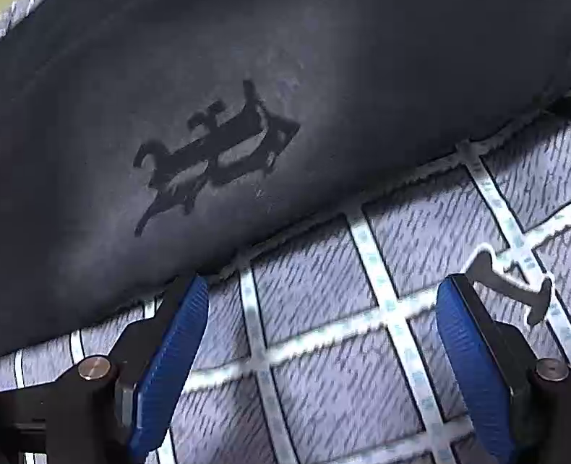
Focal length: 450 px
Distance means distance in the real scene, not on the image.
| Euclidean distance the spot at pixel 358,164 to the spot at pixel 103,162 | 11.7 centimetres |
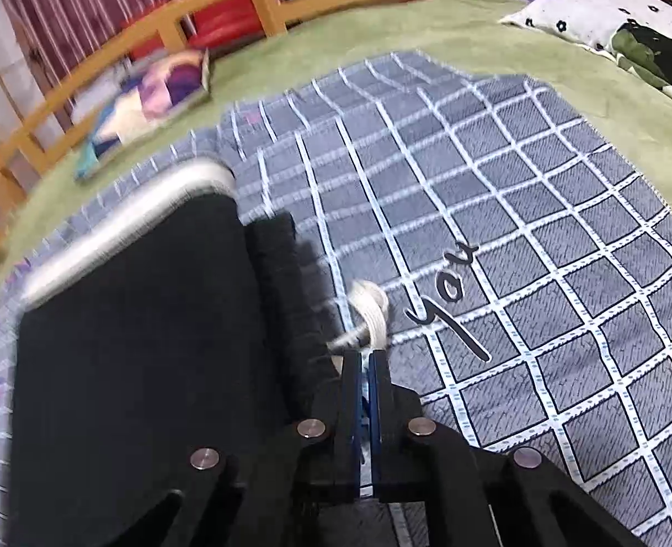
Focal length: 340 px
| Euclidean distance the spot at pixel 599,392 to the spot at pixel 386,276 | 14.5 centimetres |
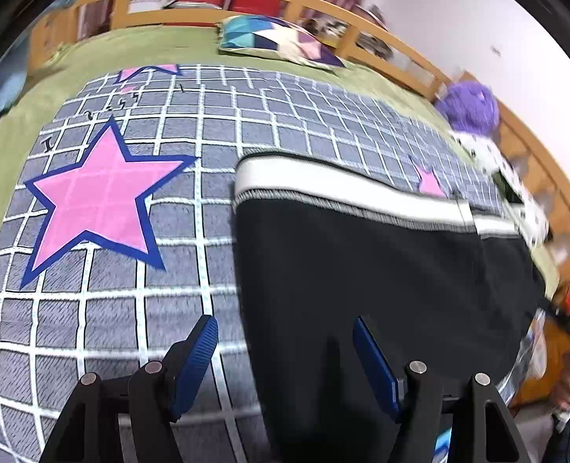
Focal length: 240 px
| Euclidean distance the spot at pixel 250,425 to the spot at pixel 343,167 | 20.9 centimetres |
